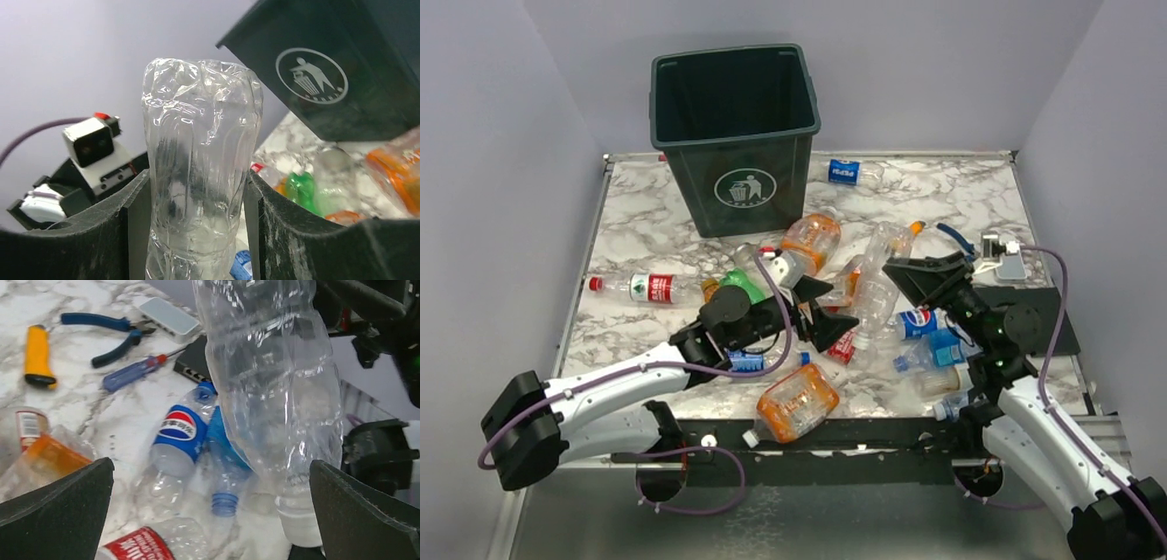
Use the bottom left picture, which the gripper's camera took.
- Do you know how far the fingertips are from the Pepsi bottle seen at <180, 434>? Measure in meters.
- It's 0.260m.
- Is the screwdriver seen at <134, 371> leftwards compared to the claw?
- yes
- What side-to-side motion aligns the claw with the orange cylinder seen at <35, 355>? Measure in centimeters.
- Estimate: 25.3cm to the left.
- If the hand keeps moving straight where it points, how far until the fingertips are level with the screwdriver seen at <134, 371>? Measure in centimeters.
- 30.5cm in the pointing direction.
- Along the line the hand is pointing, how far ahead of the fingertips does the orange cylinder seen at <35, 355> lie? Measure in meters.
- I'd say 0.281m.
